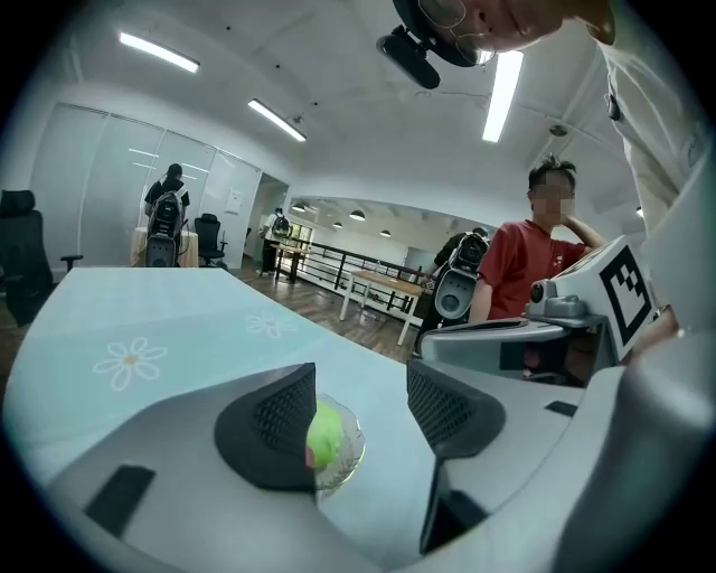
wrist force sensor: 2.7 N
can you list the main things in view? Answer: gripper jaws, table, clear dish, green object, people, office chairs, backpacks
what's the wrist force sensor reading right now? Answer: 2.7 N
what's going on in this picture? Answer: a gripper is held over a light blue table with a green object on a clear dish, while several people stand around in a bright room.
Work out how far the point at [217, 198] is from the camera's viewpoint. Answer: 8 ft
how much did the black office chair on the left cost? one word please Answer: unknown
